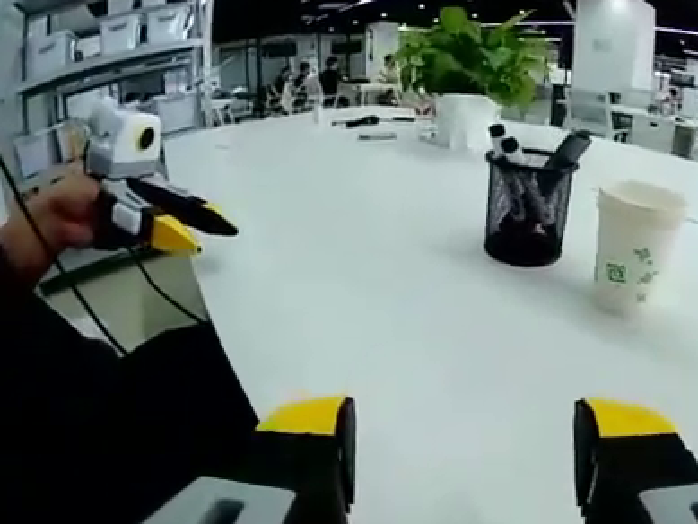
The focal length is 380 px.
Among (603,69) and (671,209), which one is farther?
(603,69)

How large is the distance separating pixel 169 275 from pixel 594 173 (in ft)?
6.89

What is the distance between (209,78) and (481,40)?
187.3 centimetres

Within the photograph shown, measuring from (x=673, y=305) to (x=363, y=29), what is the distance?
21.304 feet

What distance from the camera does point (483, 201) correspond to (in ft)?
1.61

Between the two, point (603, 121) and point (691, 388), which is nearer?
point (691, 388)

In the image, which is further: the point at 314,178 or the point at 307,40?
the point at 307,40

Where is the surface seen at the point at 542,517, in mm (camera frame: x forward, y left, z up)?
(126, -76, -119)

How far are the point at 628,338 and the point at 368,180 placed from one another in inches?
18.82

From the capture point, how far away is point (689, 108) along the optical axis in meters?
3.03

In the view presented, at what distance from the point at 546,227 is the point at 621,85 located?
17.207 feet

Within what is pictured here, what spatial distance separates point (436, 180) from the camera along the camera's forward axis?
59.2 centimetres

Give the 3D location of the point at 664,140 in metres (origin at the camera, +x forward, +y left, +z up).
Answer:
(2.126, -2.466, 0.967)

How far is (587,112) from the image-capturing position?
270.9 centimetres

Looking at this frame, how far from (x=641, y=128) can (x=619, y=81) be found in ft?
7.30

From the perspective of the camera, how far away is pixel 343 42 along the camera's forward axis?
18.135 ft

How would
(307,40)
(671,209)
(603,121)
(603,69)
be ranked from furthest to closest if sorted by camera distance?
(307,40)
(603,69)
(603,121)
(671,209)

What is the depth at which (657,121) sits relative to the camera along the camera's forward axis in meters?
2.14

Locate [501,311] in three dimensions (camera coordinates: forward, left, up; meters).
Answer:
(0.271, -0.115, -0.039)

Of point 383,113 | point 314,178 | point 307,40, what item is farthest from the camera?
point 307,40

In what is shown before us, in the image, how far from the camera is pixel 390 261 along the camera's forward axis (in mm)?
363

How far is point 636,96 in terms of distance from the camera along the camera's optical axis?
312.4 cm

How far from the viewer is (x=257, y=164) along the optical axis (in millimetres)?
794
